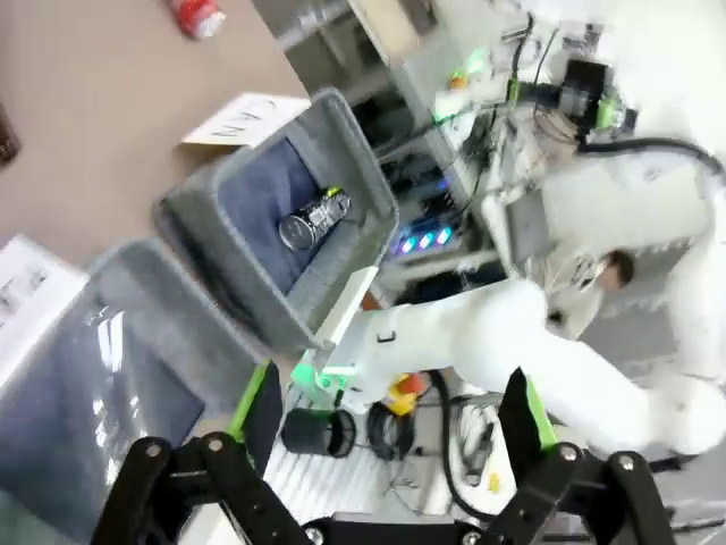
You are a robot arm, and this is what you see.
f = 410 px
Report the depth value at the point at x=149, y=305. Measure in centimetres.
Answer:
31.7
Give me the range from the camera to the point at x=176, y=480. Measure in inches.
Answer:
3.4
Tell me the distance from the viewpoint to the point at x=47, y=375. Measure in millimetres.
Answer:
238
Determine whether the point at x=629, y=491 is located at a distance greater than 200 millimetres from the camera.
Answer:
no
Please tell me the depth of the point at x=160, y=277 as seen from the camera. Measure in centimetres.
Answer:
29.9
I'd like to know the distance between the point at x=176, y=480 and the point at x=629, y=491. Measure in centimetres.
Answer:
11.1
